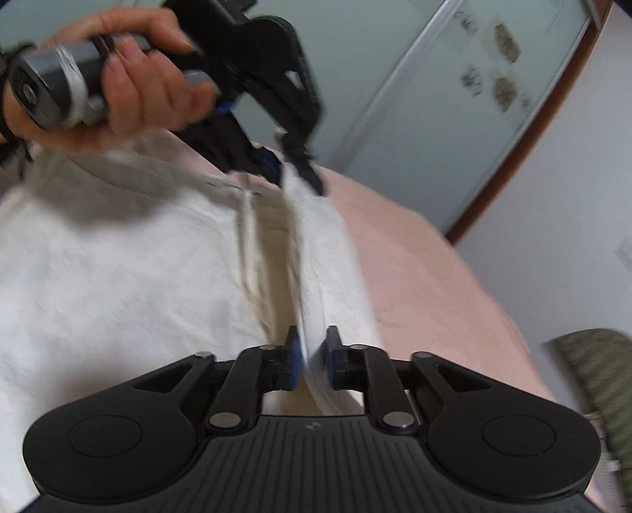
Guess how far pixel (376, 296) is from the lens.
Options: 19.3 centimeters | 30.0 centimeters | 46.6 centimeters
30.0 centimeters

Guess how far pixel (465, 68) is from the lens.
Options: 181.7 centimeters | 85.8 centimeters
85.8 centimeters

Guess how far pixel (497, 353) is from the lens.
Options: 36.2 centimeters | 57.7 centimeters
36.2 centimeters

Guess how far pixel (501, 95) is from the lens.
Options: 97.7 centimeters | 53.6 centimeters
97.7 centimeters

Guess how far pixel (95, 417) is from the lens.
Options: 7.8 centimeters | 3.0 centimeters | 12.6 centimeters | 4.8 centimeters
4.8 centimeters

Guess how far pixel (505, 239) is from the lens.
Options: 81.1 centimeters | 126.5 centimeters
126.5 centimeters

